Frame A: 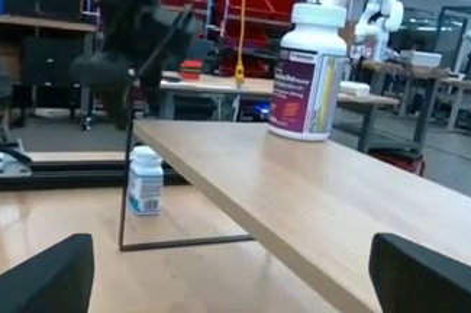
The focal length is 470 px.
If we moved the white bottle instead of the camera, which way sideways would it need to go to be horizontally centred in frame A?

left

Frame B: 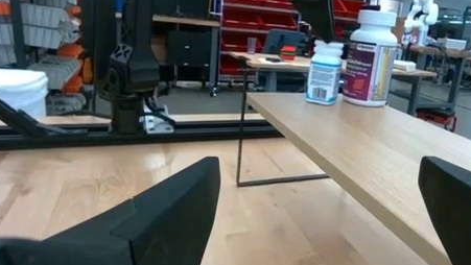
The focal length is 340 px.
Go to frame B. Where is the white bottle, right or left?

right

